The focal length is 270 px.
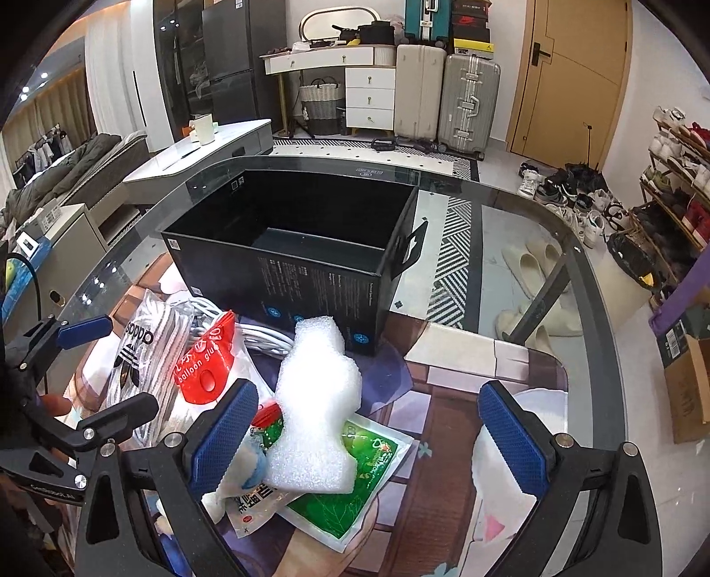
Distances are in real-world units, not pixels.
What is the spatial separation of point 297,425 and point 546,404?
17.0 centimetres

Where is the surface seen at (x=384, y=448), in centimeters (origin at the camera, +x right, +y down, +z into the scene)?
(0.9, 7.7, 13.6)

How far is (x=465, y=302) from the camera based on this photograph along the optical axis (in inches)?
30.47

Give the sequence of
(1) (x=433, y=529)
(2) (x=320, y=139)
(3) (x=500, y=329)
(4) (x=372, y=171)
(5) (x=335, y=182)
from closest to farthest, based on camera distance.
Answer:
(1) (x=433, y=529), (5) (x=335, y=182), (4) (x=372, y=171), (3) (x=500, y=329), (2) (x=320, y=139)

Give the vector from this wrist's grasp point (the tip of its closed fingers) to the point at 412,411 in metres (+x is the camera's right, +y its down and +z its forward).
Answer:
(0.027, 0.029, 0.033)

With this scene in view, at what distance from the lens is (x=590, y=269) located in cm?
26.2

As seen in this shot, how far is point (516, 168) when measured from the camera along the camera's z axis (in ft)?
4.978

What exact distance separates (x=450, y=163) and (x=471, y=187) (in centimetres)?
131.2

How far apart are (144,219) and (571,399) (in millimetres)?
630

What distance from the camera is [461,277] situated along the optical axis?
2.749ft

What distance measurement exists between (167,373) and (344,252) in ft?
0.602

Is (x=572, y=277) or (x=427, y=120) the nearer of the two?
(x=572, y=277)

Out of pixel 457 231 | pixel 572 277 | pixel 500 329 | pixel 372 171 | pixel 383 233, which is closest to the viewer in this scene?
pixel 383 233

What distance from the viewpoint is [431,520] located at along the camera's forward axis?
11.8cm

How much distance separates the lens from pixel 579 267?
0.892 feet

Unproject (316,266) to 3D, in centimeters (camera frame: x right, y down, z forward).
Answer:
(-2.7, -2.1, 13.6)

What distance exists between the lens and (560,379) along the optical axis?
0.171 m

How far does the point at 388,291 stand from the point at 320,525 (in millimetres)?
145

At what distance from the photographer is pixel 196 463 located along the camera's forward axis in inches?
2.15

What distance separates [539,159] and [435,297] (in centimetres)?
193.5

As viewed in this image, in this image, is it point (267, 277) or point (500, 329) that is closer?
point (267, 277)

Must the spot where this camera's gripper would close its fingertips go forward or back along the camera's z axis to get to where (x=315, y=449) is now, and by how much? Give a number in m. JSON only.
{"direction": "back", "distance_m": 0.027}

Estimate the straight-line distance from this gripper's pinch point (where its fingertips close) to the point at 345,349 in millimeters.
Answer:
61

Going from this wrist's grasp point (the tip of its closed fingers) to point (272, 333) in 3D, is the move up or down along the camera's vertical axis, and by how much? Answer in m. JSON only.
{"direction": "up", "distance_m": 0.022}

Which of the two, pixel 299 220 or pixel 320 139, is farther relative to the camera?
pixel 320 139

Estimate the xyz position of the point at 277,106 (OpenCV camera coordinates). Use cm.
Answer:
(-74.6, -164.9, 169.4)

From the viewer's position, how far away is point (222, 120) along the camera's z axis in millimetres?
1693
